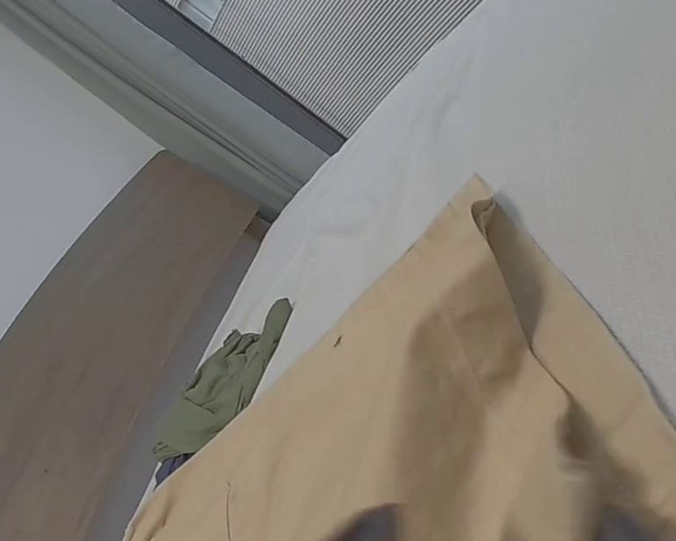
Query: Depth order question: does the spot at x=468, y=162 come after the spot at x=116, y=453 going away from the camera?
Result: no
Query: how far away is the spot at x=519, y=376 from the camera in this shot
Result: Estimated at 148 mm.
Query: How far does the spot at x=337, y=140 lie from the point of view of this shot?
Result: 1589 mm, roughly.
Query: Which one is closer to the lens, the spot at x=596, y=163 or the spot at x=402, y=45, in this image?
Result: It looks like the spot at x=596, y=163 is nearer.
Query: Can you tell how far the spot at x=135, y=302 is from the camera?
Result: 1246 mm or so.
